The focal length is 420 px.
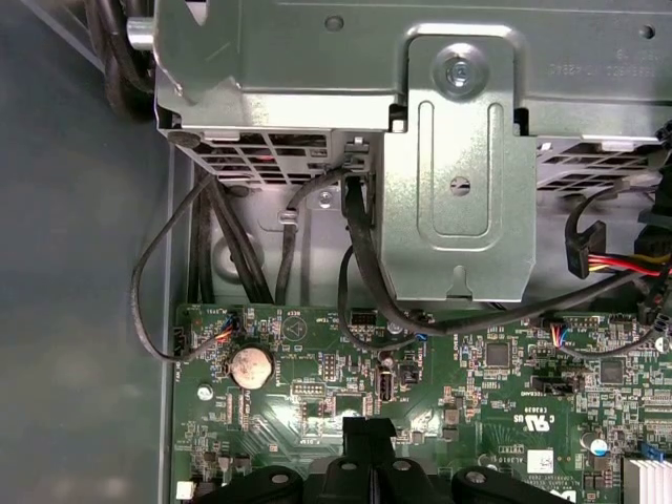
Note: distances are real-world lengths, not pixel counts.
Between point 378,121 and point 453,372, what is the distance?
0.134 metres

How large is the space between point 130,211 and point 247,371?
0.091 m

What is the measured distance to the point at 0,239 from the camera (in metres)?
0.100

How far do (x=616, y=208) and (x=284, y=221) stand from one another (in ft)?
0.588

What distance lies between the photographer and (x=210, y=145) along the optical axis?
0.153 metres

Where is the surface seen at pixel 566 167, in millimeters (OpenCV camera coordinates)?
(96, -37, 171)

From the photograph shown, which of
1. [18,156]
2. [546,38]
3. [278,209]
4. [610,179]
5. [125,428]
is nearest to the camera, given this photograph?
[18,156]

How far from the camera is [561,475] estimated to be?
8.10 inches

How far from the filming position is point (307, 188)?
20.6cm

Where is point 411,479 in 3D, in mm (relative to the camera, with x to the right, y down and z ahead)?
(18, 53, 98)

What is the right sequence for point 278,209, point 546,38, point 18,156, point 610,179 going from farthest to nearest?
1. point 278,209
2. point 610,179
3. point 546,38
4. point 18,156

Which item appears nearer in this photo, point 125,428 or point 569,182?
point 125,428

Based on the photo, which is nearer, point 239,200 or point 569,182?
point 569,182

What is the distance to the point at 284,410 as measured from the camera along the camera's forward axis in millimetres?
207

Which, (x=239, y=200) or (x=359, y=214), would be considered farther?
(x=239, y=200)

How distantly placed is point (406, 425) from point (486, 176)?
13.5 cm

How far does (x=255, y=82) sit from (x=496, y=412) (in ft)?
0.612

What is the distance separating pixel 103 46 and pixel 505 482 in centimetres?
16.1

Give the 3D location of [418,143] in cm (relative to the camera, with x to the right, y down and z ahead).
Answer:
(2.6, -3.6, 13.0)

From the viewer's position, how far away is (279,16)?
0.131 metres

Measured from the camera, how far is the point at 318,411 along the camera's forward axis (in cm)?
20.7

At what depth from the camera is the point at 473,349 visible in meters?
0.209

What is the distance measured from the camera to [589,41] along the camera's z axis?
0.131 metres
